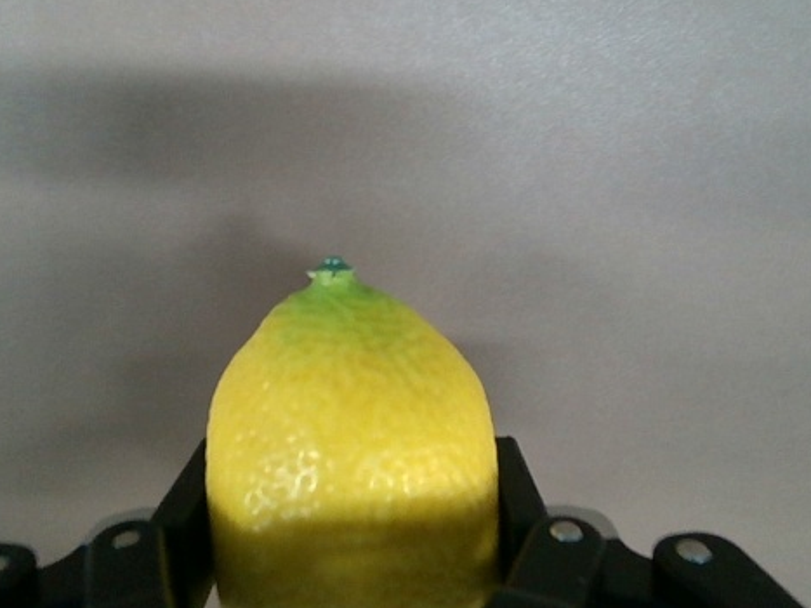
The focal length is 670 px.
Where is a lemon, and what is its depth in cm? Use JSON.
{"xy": [353, 471], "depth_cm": 10.9}
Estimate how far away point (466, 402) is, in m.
0.128
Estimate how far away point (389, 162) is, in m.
0.197
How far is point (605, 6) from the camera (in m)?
0.191
